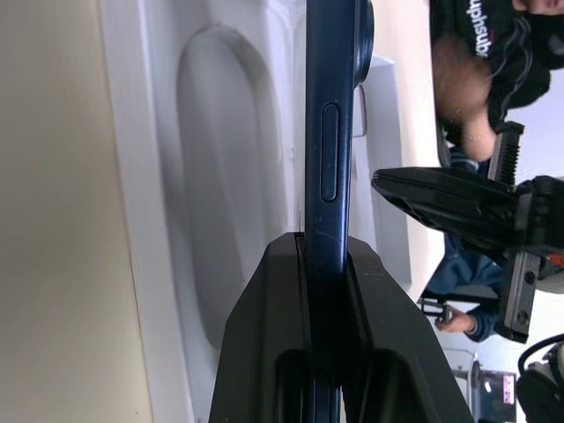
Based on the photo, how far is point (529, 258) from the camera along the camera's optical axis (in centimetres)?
17.7

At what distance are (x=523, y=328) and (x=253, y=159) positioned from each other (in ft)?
0.50

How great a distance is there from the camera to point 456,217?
0.602 feet

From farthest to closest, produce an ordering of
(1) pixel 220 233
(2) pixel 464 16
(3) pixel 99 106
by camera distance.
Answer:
1. (2) pixel 464 16
2. (1) pixel 220 233
3. (3) pixel 99 106

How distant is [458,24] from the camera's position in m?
0.83

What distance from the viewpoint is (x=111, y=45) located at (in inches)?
3.99

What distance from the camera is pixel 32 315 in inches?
3.44

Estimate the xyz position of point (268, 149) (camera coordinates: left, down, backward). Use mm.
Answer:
(7, -28, -156)

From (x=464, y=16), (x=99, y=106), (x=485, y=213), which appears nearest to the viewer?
(x=99, y=106)

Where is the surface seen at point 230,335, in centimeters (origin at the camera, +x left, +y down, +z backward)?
(0.9, 2.2, -6.2)

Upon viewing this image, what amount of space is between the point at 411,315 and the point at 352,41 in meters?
0.06

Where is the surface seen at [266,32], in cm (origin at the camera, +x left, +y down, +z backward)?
(0.7, -7.7, -14.7)

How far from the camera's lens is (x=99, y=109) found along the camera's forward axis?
0.326 feet

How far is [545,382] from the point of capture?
33.8 cm

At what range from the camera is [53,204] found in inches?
3.58

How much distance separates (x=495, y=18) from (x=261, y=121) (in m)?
0.94

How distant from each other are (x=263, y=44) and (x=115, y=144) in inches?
3.07

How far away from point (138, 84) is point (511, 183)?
19.9 cm

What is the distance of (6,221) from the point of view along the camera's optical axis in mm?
83

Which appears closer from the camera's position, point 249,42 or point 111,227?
point 111,227

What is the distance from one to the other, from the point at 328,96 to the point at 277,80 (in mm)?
92

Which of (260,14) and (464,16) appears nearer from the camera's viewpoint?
(260,14)
